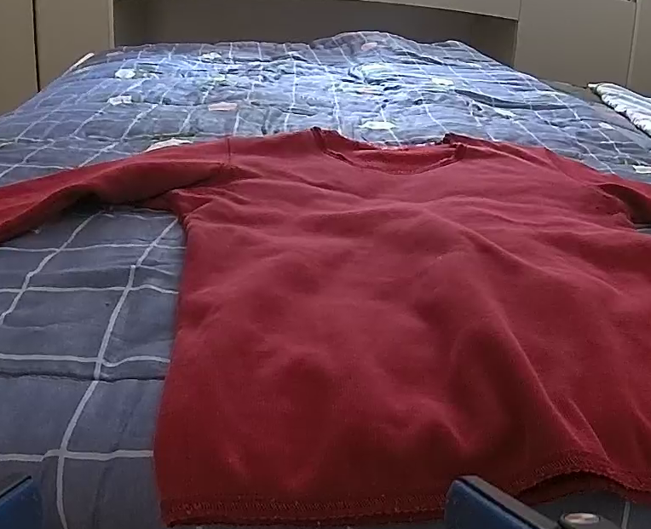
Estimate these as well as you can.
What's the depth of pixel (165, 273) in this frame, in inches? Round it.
16 in.
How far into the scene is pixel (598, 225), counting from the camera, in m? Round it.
0.53 m.
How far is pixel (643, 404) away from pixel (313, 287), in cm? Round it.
21 cm.
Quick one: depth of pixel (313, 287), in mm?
393 mm.
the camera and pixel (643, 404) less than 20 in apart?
Yes.
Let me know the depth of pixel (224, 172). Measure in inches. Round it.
22 in.
